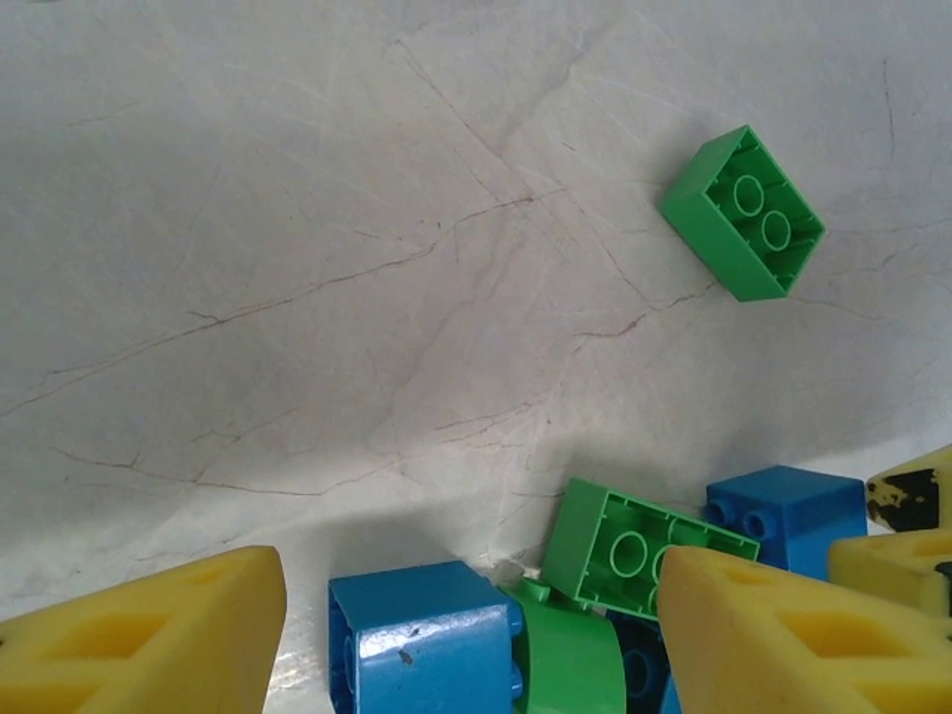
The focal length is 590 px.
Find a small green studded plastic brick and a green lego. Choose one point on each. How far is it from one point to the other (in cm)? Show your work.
Small green studded plastic brick: pixel (732, 204), depth ≈ 18.3 cm
Green lego: pixel (613, 536), depth ≈ 16.4 cm
Difference in the image plane ≈ 10.7 cm
Depth difference = 18.3 - 16.4 = 1.9 cm
Straight-line distance = √(difference in the image plane² + depth difference²) = √(10.7² + 1.9²) = 10.9 cm
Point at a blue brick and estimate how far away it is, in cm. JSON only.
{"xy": [421, 635], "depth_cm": 13.1}
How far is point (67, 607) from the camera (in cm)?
7.0
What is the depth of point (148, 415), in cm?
13.8
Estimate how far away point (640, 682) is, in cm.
17.3
